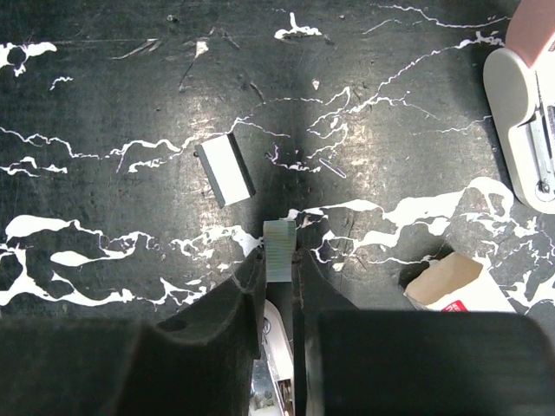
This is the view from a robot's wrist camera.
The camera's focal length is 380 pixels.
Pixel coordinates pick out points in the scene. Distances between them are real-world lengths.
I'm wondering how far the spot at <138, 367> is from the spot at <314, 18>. Around 129 millimeters.
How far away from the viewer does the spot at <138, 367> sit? Estimated at 37 millimeters.
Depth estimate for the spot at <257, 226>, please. 151 millimeters.
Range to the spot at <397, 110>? Depth: 138 millimeters.
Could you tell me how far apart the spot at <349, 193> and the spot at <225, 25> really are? Estimated: 76 millimeters.
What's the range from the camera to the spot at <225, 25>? Depth: 134 millimeters.
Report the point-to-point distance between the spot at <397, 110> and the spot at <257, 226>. Around 70 millimeters, point to point.
